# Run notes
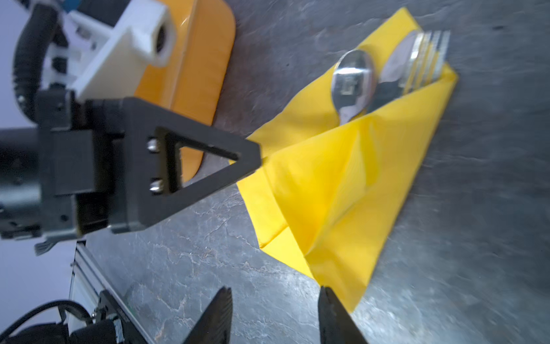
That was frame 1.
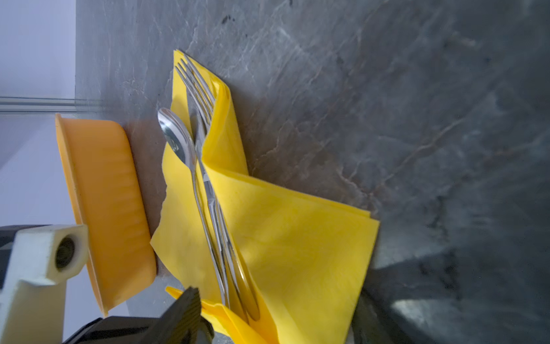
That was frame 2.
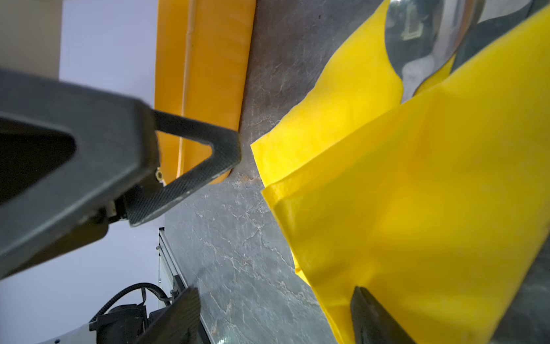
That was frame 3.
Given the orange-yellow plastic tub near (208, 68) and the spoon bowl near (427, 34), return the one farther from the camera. the orange-yellow plastic tub
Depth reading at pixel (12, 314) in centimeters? 54.3 cm
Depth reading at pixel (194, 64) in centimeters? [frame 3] 19.0 cm
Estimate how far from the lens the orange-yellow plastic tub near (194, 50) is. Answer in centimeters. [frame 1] 22.8 cm
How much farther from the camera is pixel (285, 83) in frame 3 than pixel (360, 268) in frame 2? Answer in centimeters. 9.8 cm
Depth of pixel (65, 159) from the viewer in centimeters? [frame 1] 9.8 cm
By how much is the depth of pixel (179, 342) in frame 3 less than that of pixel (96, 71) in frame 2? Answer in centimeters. 29.2 cm
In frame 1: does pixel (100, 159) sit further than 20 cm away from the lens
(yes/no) no
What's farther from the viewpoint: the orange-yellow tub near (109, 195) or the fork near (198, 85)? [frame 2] the orange-yellow tub
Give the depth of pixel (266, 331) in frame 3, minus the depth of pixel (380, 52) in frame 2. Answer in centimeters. 14.3 cm
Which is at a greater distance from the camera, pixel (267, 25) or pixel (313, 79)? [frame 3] pixel (267, 25)
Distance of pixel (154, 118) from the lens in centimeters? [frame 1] 12.3 cm
